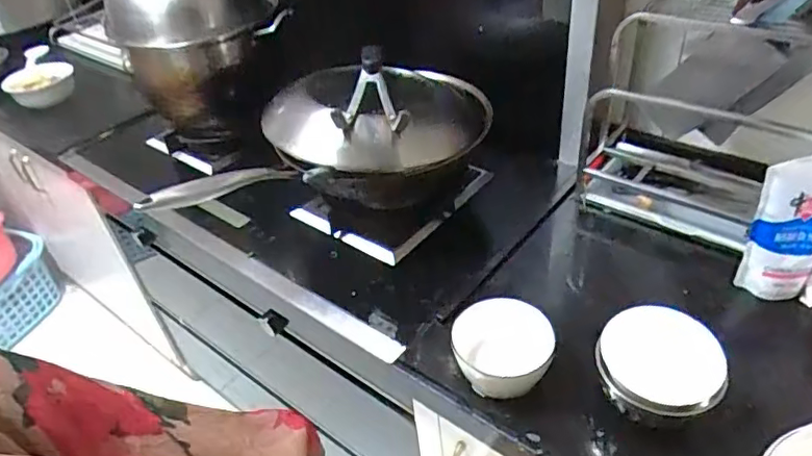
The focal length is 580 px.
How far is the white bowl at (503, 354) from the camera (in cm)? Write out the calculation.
Opposite edges: (450, 344), (556, 344)
Real size: about 12.1 cm
Apparent size = 556 - 450 = 106 px
Distance = focal length * real size / apparent size = 580 * 12.1 / 106 = 66.2 cm
